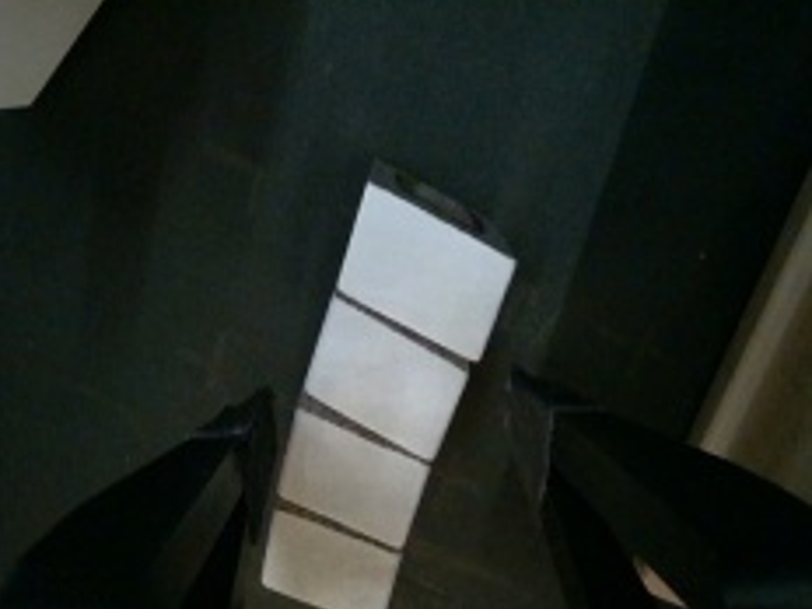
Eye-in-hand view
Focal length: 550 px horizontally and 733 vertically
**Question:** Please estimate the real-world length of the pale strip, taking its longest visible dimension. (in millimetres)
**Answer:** 37 mm

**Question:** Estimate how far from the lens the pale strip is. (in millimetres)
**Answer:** 143 mm

